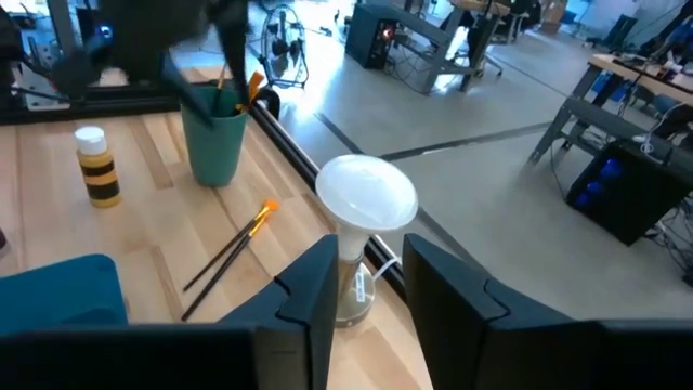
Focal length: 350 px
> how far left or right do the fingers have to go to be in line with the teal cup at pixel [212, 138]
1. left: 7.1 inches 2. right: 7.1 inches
1
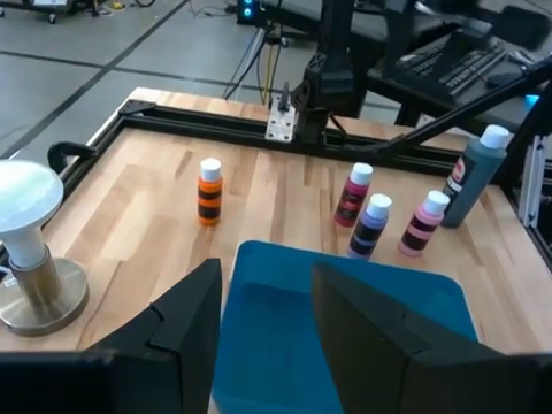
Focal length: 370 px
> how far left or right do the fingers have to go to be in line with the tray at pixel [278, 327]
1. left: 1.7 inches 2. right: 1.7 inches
2
